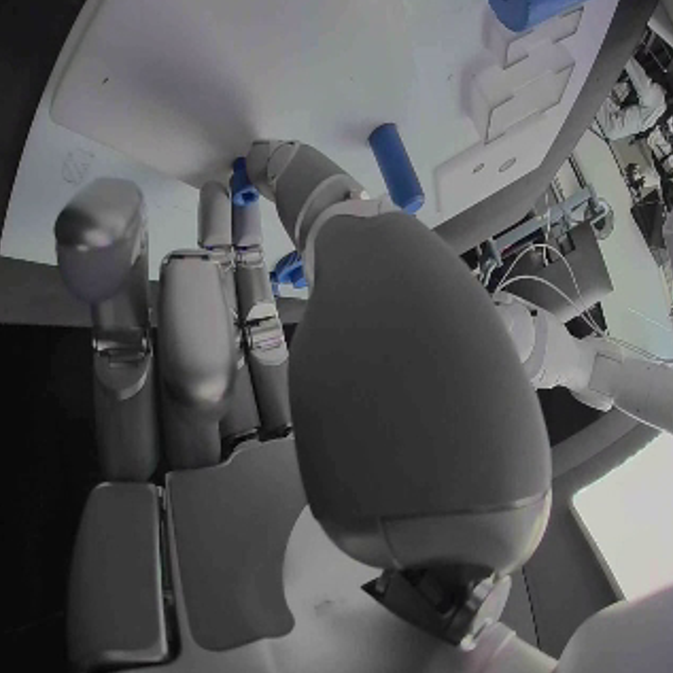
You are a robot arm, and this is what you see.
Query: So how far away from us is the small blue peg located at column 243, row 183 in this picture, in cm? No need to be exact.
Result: Depth: 10 cm.
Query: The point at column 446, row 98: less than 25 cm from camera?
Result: Yes
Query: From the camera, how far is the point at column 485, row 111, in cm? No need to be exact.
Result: Looks like 13 cm.
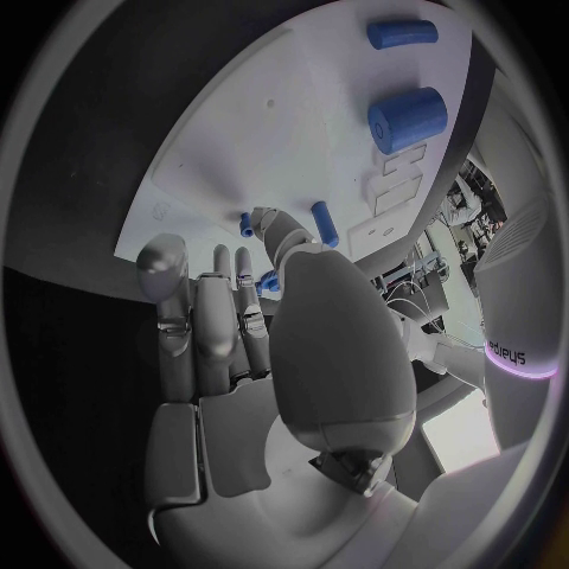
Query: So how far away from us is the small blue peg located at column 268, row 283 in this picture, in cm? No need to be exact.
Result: Depth: 29 cm.
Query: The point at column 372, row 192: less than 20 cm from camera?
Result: Yes
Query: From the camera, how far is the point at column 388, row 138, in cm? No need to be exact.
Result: Looks like 8 cm.
